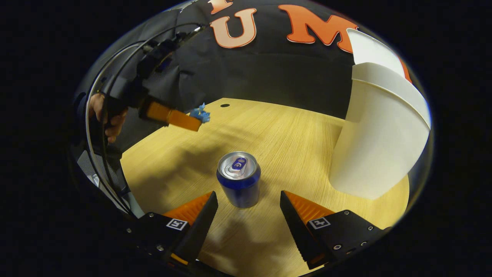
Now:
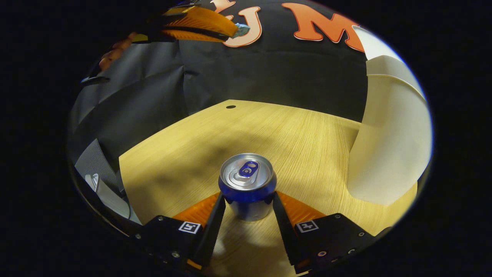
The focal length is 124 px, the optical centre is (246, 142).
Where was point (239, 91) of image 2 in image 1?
[233, 90]
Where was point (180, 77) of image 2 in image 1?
[176, 76]
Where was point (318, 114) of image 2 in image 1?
[307, 112]
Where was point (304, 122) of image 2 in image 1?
[293, 120]
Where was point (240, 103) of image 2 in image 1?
[234, 102]
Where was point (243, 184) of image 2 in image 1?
[235, 175]
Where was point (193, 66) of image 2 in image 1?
[189, 66]
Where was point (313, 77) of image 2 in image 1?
[303, 78]
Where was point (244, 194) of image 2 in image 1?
[236, 182]
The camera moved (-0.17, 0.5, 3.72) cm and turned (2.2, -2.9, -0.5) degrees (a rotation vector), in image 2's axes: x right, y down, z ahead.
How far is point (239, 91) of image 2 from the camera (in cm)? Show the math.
In image 1: (233, 90)
Lens distortion: too large to triangulate
Depth by eye ~ 63.3 cm
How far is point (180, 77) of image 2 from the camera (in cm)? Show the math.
In image 1: (176, 76)
Lens distortion: too large to triangulate
Depth by eye ~ 55.1 cm
